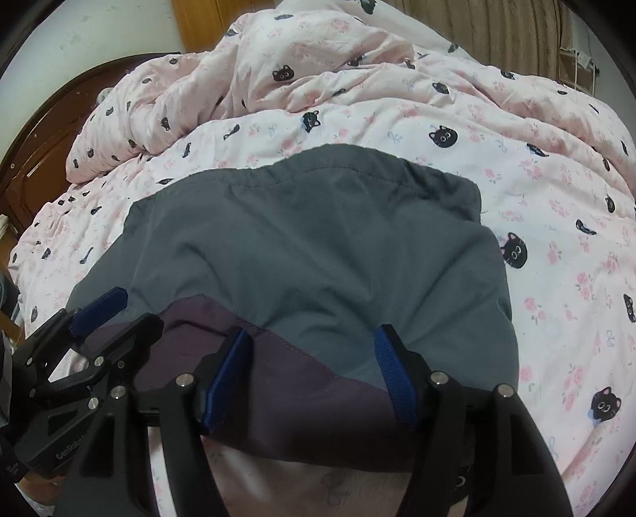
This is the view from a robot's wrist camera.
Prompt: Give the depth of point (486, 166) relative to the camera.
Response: Somewhere near 18.9 centimetres.

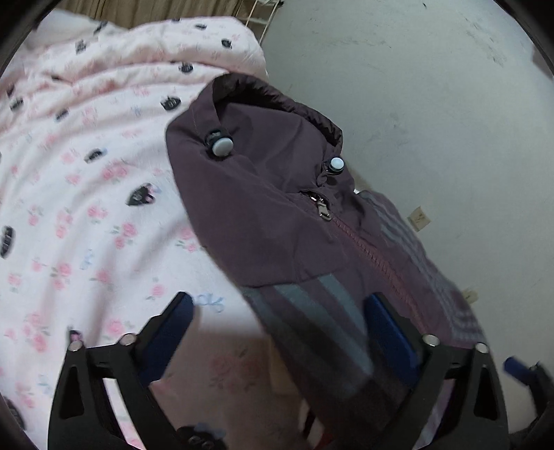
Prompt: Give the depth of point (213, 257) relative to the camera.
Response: Somewhere near 15.4 centimetres.

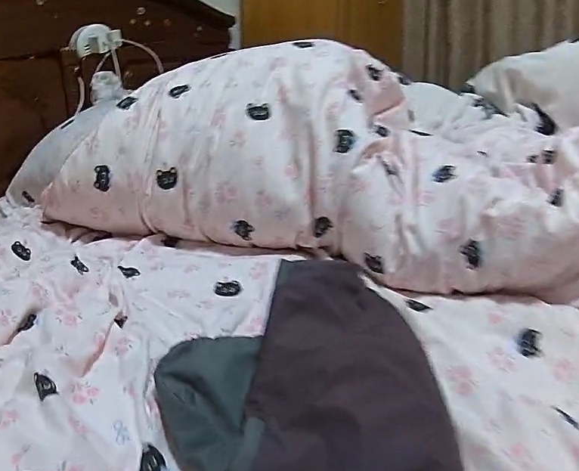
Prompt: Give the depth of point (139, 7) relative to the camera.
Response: Somewhere near 129.3 centimetres.

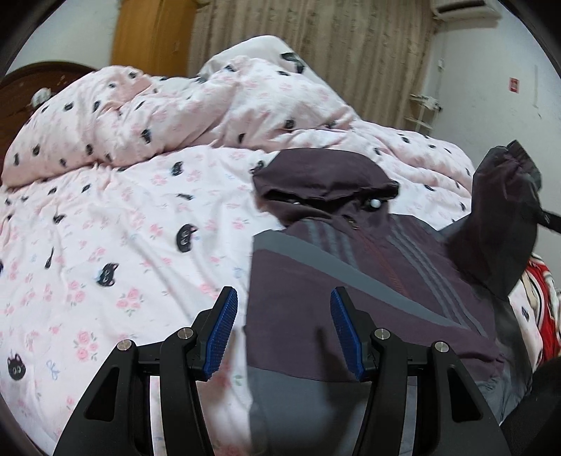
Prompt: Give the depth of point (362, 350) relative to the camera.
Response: Somewhere near 6.9 centimetres.

